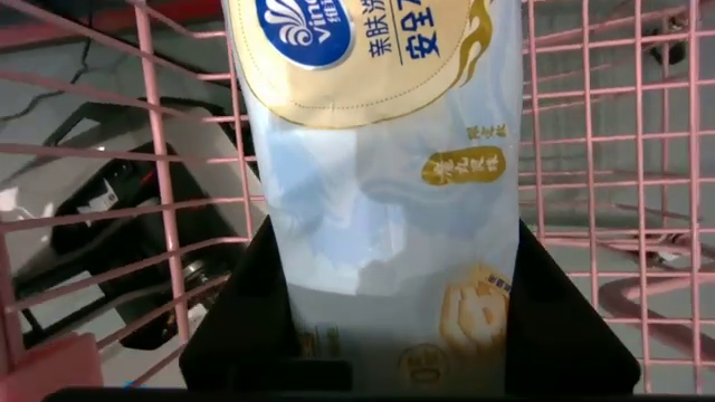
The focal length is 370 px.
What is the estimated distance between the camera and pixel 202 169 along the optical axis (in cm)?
61.3

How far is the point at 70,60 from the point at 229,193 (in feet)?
2.070

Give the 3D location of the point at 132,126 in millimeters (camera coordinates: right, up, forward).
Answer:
(-378, 134, 617)

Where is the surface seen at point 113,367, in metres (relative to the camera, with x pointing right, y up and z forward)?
(-0.448, -0.304, 0.675)

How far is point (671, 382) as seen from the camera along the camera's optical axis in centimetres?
71.0

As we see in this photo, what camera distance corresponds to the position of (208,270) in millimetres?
694

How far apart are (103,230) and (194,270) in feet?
0.622

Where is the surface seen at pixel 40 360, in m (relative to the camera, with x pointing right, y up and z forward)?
(-0.096, -0.048, 0.112)

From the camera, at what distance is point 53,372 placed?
0.374ft

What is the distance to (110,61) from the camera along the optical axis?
2.758 feet

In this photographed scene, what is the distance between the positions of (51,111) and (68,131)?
329 millimetres

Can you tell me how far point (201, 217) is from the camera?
62.2 centimetres

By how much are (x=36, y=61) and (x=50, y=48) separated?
60mm

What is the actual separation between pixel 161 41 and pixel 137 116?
0.306m

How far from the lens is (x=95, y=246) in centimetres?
68.6

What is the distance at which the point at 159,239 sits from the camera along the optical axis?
0.679 m

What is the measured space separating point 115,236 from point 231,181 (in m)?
0.281

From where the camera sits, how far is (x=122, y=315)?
0.816 meters
